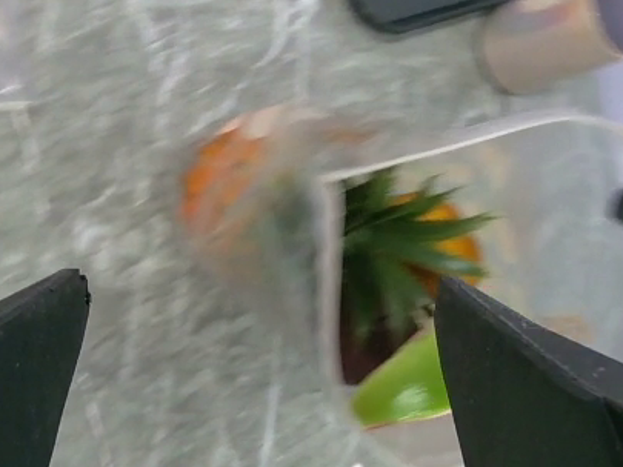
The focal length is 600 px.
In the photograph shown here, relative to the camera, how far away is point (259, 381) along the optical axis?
0.417m

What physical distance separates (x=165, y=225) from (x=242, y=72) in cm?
12.5

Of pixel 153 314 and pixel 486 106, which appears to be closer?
pixel 153 314

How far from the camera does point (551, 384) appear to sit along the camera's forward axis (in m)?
0.086

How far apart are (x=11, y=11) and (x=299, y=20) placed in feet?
0.679

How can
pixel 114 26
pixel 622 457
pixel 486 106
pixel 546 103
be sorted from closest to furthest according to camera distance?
1. pixel 622 457
2. pixel 114 26
3. pixel 486 106
4. pixel 546 103

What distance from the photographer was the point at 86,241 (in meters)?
0.359

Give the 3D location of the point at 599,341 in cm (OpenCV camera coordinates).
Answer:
(13.4, 5.0, 28.7)

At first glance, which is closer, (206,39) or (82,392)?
(82,392)

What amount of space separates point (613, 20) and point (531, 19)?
0.068 metres

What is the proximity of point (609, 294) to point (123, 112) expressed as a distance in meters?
0.293

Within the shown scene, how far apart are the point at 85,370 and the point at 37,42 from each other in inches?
7.85

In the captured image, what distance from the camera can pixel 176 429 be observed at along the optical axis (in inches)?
15.03

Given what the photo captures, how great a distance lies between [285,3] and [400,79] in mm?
121

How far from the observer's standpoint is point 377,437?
8.81 inches

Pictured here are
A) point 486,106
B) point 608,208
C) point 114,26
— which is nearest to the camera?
point 608,208

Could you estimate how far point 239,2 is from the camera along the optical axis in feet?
1.412

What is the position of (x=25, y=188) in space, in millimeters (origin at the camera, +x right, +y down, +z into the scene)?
(-166, -26, 341)

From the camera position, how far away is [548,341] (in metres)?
0.102

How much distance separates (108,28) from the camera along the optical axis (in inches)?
14.78

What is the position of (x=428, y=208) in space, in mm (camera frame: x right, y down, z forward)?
(58, -13, 303)

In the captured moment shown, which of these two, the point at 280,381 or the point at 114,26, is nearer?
the point at 114,26

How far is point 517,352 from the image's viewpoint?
0.097 meters
